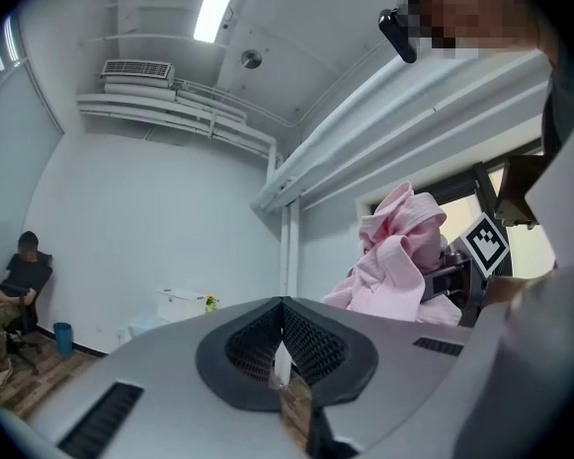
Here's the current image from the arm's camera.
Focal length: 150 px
> Can you tell me whether pixel x=247, y=266 or pixel x=280, y=234 is closer to the camera?
Pixel x=247, y=266 and pixel x=280, y=234 differ in depth, and the closer of them is pixel x=247, y=266.
> For this image, determine the depth of pixel x=291, y=285. Give it in m. No need to be exact.
The z-distance from the camera to pixel x=291, y=285 is 1.5 metres.
> Give me the range from the camera to pixel x=318, y=155. Give it in m. No need to be exact.
Seen from the camera, pixel x=318, y=155 lies at a depth of 1.2 metres.
> I want to know how far pixel x=182, y=201 is from the camera. Give it in m. No need to be exact.
The estimated depth of pixel x=182, y=201 from the camera is 1.5 metres.
> Guess how far pixel x=399, y=145 is from the lens. Give it in m. No need to be exact.
From where the picture was taken, pixel x=399, y=145 is about 1.0 metres away.
> depth from camera for pixel x=277, y=134
Give it in m. No need to be exact.
From the viewpoint of this photo, pixel x=277, y=134 is 2.1 metres away.
